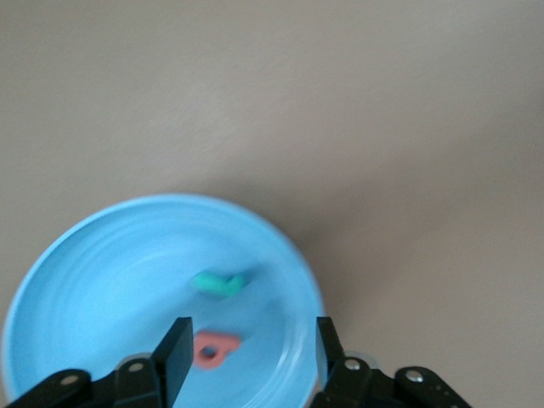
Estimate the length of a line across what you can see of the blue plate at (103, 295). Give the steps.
Real span: about 18.8 cm
Edge pixels: (17, 292), (321, 308)
Span in the image = sqrt((321 - 17)^2 + (308 - 292)^2) = 304 px
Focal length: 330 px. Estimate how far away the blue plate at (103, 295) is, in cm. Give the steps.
Depth = focal length * real span / span in the image = 330 * 18.8 / 304 = 20.4 cm
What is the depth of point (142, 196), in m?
0.225
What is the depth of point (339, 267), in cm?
25.3
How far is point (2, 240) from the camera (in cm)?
21.2
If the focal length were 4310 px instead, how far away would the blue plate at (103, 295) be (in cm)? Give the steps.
Depth = focal length * real span / span in the image = 4310 * 18.8 / 304 = 266.5 cm
